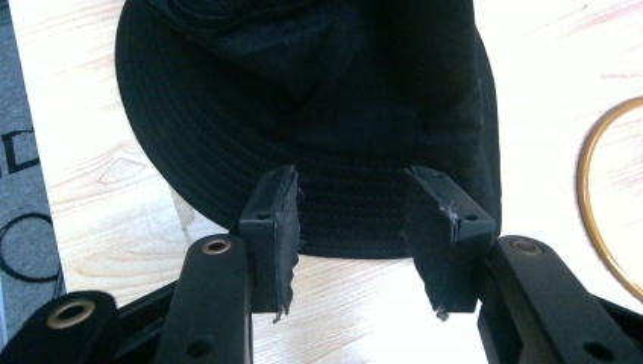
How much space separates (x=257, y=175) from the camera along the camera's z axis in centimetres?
19.4

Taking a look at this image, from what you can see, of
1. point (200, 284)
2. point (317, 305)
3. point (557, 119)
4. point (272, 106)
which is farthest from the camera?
point (557, 119)

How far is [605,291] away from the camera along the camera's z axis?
0.201 meters

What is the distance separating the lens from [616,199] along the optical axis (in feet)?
0.707

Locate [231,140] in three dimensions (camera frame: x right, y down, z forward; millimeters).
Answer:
(-54, -25, 198)

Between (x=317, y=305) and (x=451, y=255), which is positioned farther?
(x=317, y=305)

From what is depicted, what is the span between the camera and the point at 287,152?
19.1cm

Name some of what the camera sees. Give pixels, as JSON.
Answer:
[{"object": "hat", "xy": [304, 114]}]

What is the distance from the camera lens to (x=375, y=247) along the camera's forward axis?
200 mm

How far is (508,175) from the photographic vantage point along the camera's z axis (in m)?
0.220

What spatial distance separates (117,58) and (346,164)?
187mm

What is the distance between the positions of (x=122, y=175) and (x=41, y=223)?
0.830 meters

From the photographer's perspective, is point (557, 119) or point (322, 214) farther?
point (557, 119)

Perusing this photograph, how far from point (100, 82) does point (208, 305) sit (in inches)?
9.75

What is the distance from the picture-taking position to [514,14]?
0.820ft

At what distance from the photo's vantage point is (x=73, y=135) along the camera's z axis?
22.6cm

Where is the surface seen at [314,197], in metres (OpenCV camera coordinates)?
(-0.004, 0.009, 0.195)

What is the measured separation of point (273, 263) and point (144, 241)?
0.546 feet
